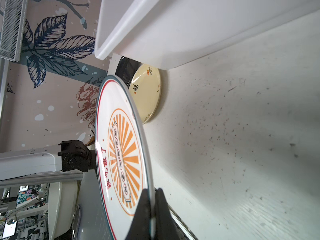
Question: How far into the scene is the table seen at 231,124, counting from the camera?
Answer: 18.6 centimetres.

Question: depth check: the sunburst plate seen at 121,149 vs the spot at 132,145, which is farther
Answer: The sunburst plate seen at 121,149.

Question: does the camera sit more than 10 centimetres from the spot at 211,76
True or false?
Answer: True.

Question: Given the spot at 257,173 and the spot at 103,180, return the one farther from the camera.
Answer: The spot at 103,180.

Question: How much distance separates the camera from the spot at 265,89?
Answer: 16.2 centimetres.

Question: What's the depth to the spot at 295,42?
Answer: 14.7 centimetres.

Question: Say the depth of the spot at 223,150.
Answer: 18.8 centimetres.

